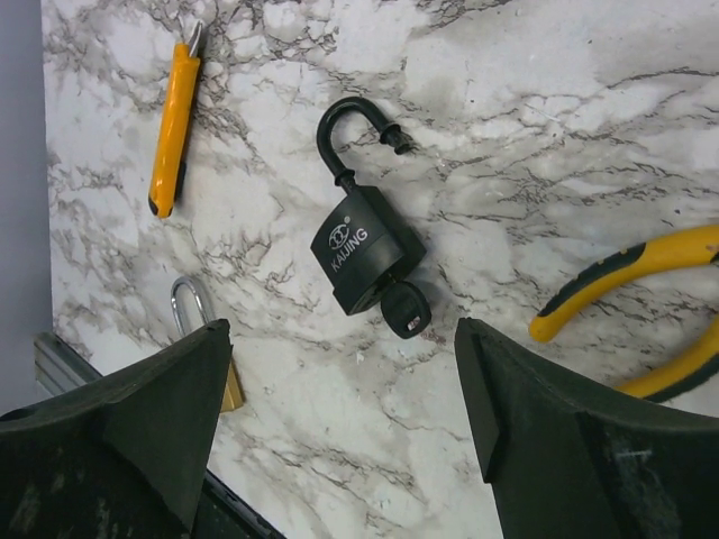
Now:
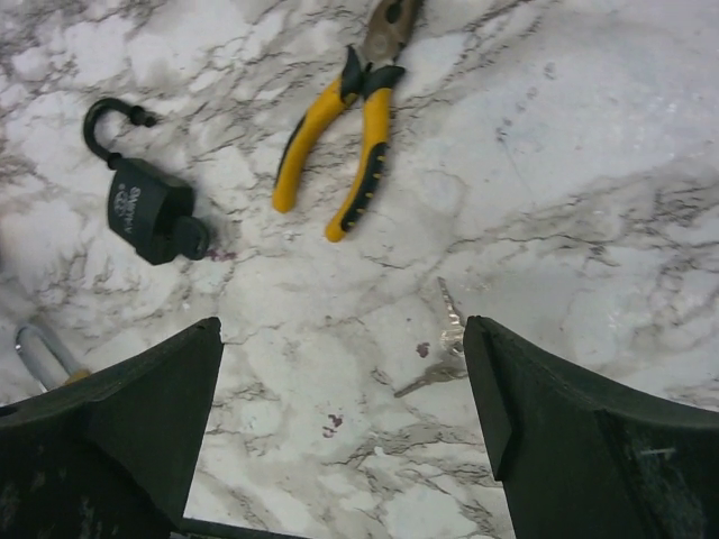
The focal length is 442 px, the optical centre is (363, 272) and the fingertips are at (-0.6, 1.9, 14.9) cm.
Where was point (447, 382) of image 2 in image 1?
out of view
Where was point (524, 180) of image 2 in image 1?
out of view
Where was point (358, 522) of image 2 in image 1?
out of view
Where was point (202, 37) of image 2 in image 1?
[519, 74]
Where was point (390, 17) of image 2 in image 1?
out of view
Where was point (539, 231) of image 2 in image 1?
out of view
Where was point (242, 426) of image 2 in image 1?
[371, 498]
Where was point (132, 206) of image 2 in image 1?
[350, 247]
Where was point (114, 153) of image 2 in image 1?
[346, 169]
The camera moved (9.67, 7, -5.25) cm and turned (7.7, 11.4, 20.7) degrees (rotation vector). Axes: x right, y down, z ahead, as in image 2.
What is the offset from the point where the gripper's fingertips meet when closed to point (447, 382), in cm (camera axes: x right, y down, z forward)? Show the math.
Same point in image 1: out of view, so can't triangulate
Estimated depth ≈ 25.1 cm
Right of the camera = (x - centre x) * depth / focal length = (447 - 363) * 25.1 / 442 = 4.8 cm
Down from the camera = (y - centre y) * depth / focal length = (382 - 272) * 25.1 / 442 = 6.2 cm
From the fingertips = (right, down, depth) - fingertips = (4.8, 6.2, 25.1) - (-0.6, 1.9, 14.9) = (5.4, 4.3, 10.2) cm
Between the fingers? no
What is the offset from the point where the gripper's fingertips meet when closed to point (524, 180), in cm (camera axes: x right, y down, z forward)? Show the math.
Same point in image 1: out of view, so can't triangulate
Estimated depth ≈ 21.6 cm
Right of the camera = (x - centre x) * depth / focal length = (524 - 363) * 21.6 / 442 = 7.9 cm
Down from the camera = (y - centre y) * depth / focal length = (180 - 272) * 21.6 / 442 = -4.5 cm
From the fingertips = (right, down, depth) - fingertips = (7.9, -4.5, 21.6) - (-0.6, 1.9, 14.9) = (8.5, -6.4, 6.7) cm
Between the fingers? no
